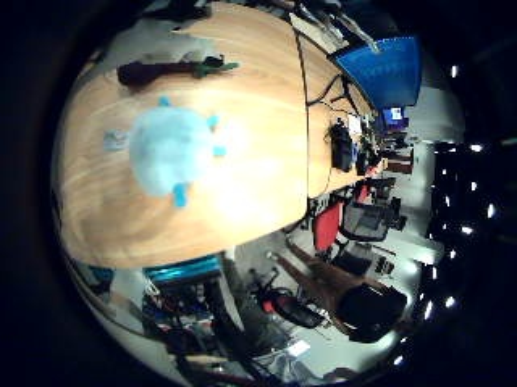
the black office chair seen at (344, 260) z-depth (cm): 157.9
